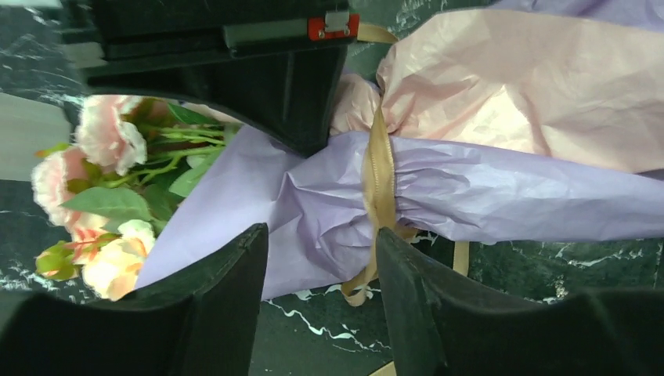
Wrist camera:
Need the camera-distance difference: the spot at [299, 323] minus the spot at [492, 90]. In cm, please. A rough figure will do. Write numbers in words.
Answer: Nine centimetres
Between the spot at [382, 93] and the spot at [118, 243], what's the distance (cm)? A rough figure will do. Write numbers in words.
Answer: Eighteen centimetres
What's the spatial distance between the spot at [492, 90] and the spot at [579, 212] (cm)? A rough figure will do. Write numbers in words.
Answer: Six centimetres
